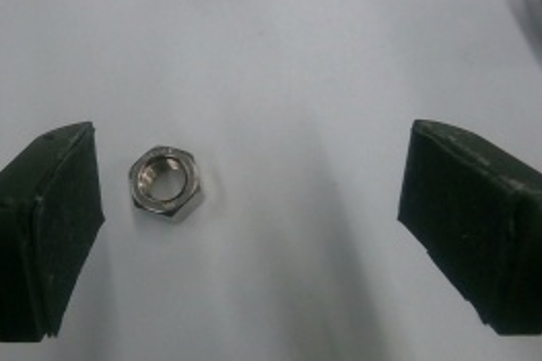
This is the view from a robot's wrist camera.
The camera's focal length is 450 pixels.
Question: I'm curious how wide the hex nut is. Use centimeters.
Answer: ~2.1cm

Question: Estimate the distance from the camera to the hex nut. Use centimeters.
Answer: ~13.7cm

